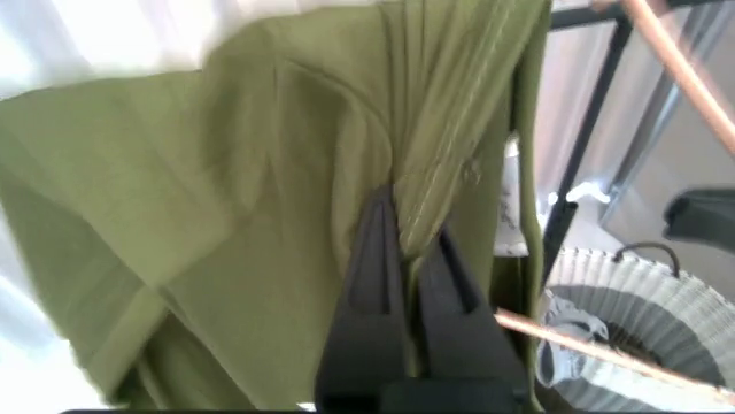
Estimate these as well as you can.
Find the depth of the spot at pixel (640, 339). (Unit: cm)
109 cm.
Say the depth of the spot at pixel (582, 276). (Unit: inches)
42 in.
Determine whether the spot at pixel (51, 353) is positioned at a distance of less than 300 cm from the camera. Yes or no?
Yes.
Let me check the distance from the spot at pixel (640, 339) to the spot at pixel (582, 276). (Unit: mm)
269 mm.
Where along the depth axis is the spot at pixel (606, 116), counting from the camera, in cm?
146 cm.
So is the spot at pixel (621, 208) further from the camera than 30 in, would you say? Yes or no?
Yes.
